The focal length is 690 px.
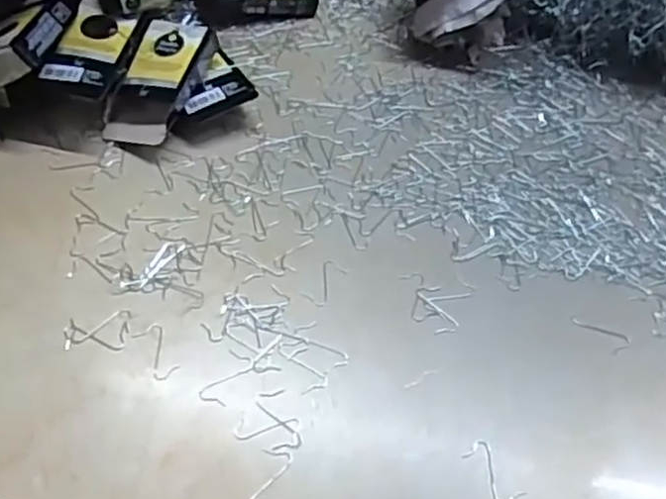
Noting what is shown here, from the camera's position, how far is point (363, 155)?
0.509 metres

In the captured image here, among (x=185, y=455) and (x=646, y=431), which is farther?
(x=646, y=431)

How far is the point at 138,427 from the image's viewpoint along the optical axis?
365 mm

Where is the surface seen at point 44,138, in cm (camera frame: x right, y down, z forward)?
(-20.8, -8.0, 49.1)

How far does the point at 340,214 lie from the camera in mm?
474

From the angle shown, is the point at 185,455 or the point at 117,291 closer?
the point at 185,455

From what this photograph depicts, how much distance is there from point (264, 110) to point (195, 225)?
0.405 feet

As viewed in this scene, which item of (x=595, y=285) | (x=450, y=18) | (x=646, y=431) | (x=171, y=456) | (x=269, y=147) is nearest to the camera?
(x=171, y=456)

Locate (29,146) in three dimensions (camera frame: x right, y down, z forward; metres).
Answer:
(-0.217, -0.074, 0.485)

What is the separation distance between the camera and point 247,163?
49.3 cm

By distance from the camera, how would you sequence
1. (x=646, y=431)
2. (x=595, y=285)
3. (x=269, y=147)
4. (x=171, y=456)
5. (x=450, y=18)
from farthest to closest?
(x=450, y=18) > (x=269, y=147) > (x=595, y=285) > (x=646, y=431) > (x=171, y=456)

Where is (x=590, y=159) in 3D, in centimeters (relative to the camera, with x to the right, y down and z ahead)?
(19.2, -6.7, 52.8)

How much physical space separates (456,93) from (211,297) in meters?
0.271

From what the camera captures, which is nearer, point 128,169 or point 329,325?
point 329,325

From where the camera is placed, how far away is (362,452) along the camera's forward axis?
370mm

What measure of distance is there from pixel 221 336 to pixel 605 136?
1.118 feet

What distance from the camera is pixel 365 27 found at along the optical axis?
611 mm

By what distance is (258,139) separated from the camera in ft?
1.672

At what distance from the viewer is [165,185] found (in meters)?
0.474

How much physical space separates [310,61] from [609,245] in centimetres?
27.2

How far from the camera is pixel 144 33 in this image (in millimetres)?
505

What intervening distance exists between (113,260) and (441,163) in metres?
0.242

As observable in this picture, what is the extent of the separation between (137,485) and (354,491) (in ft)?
0.361
